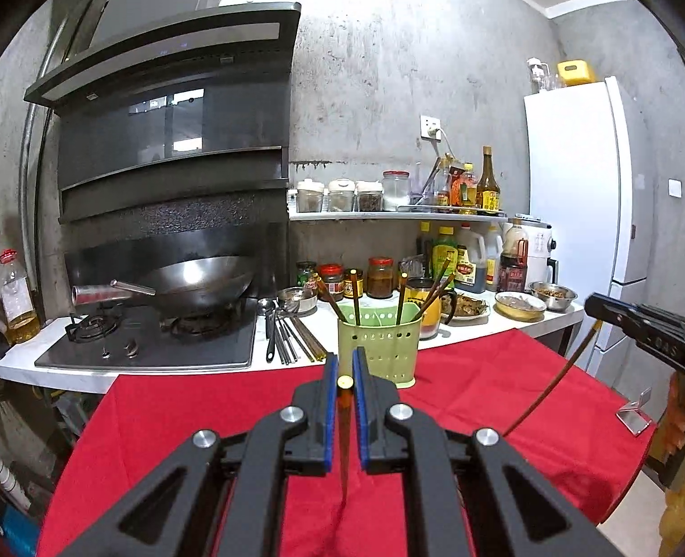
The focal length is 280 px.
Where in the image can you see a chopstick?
(344, 435)

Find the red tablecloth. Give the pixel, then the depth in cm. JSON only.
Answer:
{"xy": [171, 422], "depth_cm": 33.8}

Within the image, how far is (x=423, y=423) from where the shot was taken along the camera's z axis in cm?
6.9

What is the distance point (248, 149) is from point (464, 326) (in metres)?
0.793

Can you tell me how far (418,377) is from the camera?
48.3cm

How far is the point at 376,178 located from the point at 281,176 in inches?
12.59

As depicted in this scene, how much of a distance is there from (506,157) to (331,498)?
130.9 cm

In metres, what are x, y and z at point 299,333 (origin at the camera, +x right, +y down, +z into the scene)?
(-0.106, 0.134, 0.673)

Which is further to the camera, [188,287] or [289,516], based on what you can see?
[188,287]

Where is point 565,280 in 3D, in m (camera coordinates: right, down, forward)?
(0.923, -0.007, 0.879)

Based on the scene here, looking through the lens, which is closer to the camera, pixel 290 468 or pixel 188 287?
pixel 290 468

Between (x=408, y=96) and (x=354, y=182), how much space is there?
43.0cm

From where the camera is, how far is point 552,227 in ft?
3.068

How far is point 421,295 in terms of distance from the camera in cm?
60.2

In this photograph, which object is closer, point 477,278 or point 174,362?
point 174,362

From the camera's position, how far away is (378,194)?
0.815 metres

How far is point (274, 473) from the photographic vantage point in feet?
0.165

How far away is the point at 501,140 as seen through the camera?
96.1 centimetres

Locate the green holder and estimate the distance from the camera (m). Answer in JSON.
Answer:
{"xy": [378, 350], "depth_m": 0.433}

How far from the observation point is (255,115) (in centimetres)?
70.2
